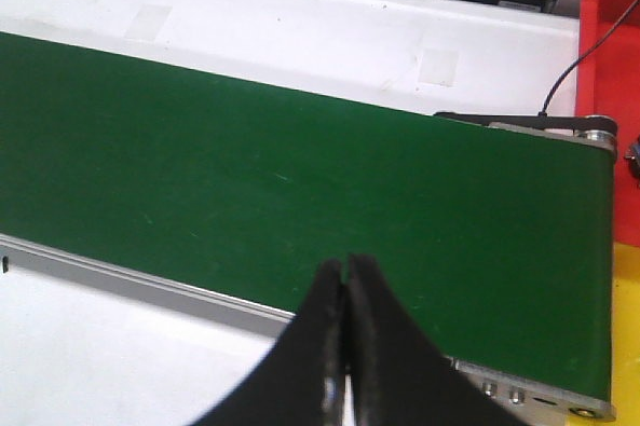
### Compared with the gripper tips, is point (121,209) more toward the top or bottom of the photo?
top

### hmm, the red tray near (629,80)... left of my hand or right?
right

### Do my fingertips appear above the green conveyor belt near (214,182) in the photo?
no

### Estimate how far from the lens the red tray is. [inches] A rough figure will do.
18

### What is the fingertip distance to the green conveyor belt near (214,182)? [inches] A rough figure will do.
9

